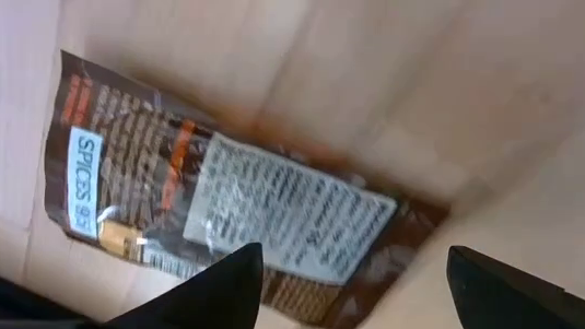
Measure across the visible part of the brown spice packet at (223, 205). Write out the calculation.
Physical span ≈ 14.0 cm
Opposite edges: (47, 136), (399, 275)
Span in pixels = √((399 − 47)² + (275 − 136)²) = 378 px
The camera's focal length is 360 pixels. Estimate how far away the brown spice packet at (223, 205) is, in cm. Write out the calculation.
Distance from the camera = focal length × physical span ÷ span in pixels = 360 × 14.0 ÷ 378 = 13.3 cm
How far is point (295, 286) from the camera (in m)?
0.148
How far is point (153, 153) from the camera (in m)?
0.123
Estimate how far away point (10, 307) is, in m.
0.181
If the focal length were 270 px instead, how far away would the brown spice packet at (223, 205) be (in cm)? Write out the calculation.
Distance from the camera = focal length × physical span ÷ span in pixels = 270 × 14.0 ÷ 378 = 10.0 cm
